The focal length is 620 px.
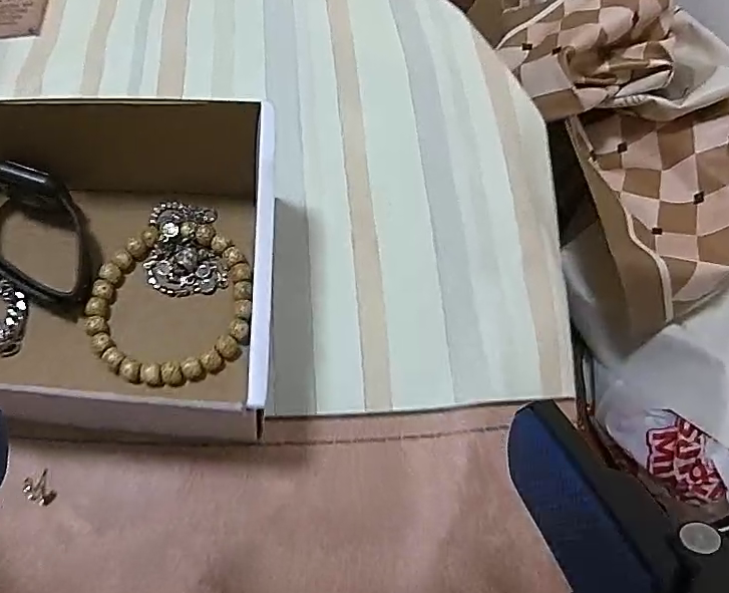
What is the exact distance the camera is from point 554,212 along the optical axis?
0.327 metres

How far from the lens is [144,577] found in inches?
8.78

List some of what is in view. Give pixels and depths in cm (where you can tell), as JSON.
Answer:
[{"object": "wooden bead bracelet", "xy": [161, 327]}, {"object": "small earring", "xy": [38, 488], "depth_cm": 22.7}, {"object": "black watch", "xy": [31, 242], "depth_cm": 26.5}]

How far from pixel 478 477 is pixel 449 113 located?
0.617 feet

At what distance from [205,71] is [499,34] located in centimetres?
51.9

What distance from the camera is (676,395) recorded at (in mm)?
614

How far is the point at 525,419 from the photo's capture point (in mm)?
107

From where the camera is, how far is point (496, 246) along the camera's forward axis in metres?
0.304

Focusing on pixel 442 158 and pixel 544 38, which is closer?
pixel 442 158

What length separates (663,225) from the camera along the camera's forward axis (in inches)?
24.36

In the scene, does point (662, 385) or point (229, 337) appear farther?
point (662, 385)

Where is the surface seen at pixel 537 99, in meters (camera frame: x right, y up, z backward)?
(0.181, 0.192, -0.587)

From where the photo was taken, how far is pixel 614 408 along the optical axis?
26.51 inches

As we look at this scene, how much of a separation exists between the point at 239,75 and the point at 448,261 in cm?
15.2

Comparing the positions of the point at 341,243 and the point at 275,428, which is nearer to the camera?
the point at 275,428

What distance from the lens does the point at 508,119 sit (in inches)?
12.88

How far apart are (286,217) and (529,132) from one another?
0.146 meters

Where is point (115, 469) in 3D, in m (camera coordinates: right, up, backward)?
(-0.101, -0.075, -0.237)
